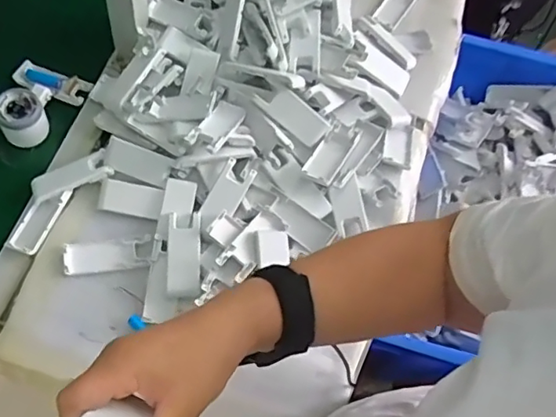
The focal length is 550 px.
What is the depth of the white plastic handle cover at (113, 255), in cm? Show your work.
Edge pixels: (63, 259), (151, 250)
Physical span ≈ 10.9 cm
Apparent span = √((151 - 63)² + (259 - 250)²) = 88 px
Distance from the camera = focal length · physical span / apparent span = 550 · 10.9 / 88 = 68.1 cm
